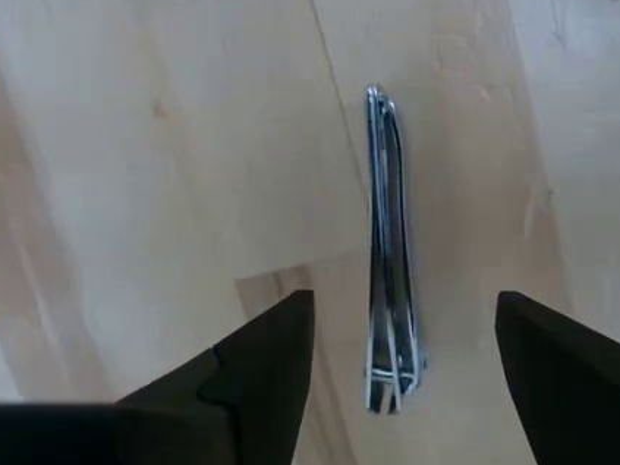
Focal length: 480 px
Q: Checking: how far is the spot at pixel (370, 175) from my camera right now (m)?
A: Roughly 0.118 m
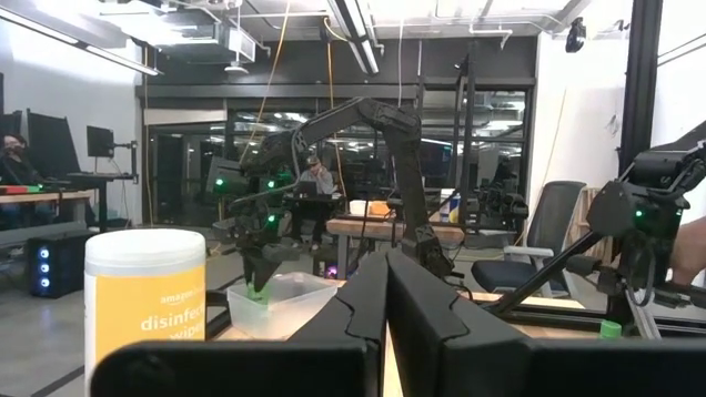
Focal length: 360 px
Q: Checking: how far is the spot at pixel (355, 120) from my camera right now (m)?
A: Roughly 0.675 m
